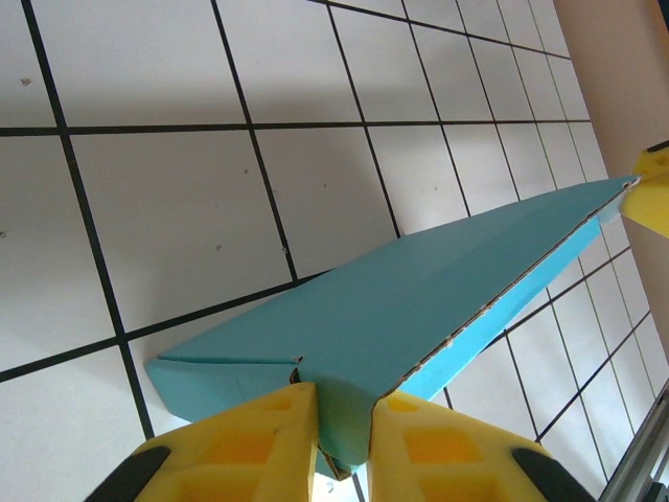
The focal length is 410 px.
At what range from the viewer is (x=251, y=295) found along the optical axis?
9.12 inches

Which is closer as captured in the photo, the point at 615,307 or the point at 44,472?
the point at 44,472

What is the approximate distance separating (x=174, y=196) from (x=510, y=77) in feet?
1.440

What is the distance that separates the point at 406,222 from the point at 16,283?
24.5 centimetres

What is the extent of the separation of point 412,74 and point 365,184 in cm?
13.5

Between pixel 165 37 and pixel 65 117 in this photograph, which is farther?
pixel 165 37

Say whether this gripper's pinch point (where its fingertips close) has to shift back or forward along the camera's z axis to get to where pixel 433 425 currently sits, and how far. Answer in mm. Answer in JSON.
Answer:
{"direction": "back", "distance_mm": 23}

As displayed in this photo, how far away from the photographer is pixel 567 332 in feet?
1.457

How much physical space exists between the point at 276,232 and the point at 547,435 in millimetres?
324

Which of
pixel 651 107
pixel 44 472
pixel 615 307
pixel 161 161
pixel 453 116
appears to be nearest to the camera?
pixel 44 472

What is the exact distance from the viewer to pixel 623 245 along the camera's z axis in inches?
23.75

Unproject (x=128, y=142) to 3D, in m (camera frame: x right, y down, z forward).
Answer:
(-0.103, -0.056, 0.208)

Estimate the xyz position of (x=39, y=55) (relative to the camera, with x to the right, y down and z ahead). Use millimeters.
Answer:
(-137, -92, 191)

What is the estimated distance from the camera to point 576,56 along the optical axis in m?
0.652

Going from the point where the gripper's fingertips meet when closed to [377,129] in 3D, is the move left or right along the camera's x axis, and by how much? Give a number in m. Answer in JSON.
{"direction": "right", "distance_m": 0.034}

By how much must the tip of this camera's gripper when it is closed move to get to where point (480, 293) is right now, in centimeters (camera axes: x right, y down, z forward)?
(4.1, -2.3, 2.5)

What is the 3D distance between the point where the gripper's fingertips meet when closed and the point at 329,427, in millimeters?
5

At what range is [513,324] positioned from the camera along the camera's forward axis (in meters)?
0.385

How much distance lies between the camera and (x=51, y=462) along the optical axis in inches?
6.47

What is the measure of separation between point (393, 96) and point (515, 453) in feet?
1.071

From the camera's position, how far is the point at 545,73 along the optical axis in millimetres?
553

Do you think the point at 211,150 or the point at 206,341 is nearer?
the point at 206,341

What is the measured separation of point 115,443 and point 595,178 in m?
0.654

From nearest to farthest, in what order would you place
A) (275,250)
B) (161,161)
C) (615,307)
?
(161,161) < (275,250) < (615,307)

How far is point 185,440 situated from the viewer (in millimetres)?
66

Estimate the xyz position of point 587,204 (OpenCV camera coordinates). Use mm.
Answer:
(114, -22, 182)

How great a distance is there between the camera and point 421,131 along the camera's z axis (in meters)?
0.358
